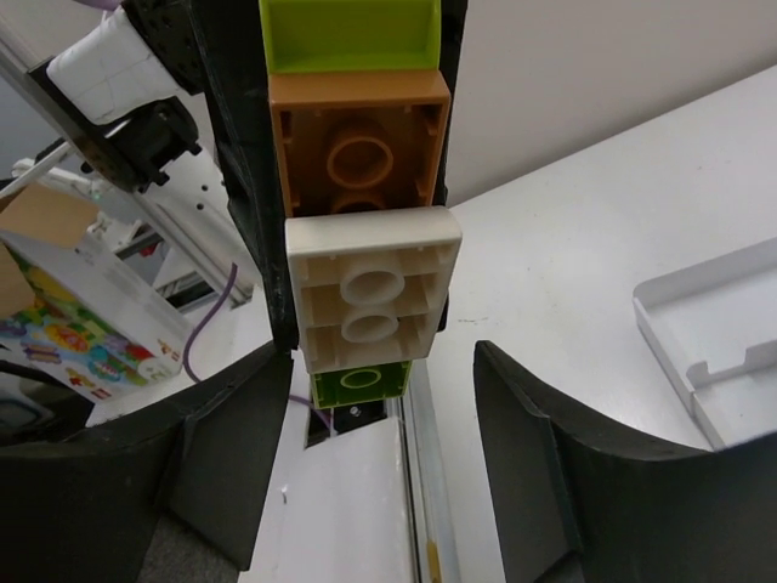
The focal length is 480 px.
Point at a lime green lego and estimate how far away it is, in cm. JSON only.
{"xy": [311, 35], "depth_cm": 8.3}
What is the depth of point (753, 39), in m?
0.692
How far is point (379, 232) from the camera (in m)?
0.090
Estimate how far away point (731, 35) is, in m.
0.687
